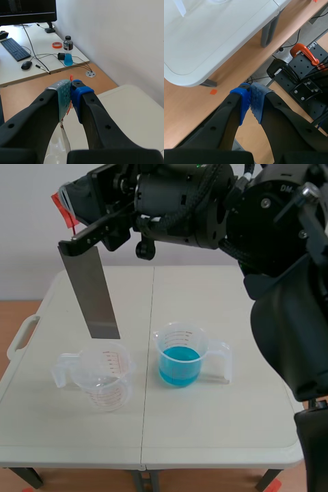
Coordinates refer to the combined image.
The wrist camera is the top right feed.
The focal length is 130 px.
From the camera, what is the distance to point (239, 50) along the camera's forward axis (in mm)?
502

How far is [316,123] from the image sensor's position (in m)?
0.406

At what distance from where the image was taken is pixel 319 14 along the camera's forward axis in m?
1.153

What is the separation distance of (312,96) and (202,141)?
0.458m

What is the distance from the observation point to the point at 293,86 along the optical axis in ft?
1.505

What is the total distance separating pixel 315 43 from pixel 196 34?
0.394 meters

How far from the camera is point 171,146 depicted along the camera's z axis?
1.581 feet

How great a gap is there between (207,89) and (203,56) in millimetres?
238

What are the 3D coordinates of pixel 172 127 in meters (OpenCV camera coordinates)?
(-0.277, 0.174, 0.486)

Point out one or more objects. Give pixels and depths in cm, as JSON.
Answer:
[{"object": "table", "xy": [206, 44], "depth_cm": 27.7}]

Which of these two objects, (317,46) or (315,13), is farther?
(315,13)

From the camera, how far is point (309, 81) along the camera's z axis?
40.7cm

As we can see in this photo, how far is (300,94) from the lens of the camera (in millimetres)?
445

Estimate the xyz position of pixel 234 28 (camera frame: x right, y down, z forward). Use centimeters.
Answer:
(-2.5, -11.0, 27.8)

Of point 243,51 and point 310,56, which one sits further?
point 243,51

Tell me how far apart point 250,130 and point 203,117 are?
17.7 cm

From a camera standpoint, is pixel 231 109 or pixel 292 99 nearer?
pixel 231 109

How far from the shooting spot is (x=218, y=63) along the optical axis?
0.904ft
